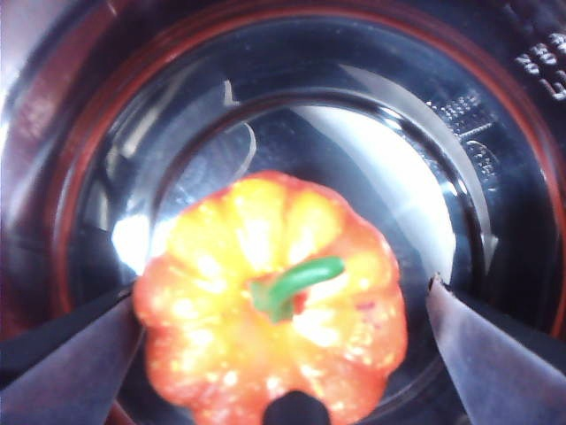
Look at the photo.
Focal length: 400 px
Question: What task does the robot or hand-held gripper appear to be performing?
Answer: Picking up or placing a pumpkin in a round container.

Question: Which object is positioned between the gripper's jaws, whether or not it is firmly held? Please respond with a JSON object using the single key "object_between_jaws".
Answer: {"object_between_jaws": "orange and yellow pumpkin with a green stem"}

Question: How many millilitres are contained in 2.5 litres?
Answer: 2,500 millilitres

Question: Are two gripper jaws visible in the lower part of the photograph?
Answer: Yes, two are visible.

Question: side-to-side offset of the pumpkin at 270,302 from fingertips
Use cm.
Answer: Left 0.4 centimeters

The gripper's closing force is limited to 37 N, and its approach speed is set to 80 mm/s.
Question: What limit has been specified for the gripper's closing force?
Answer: 37 N

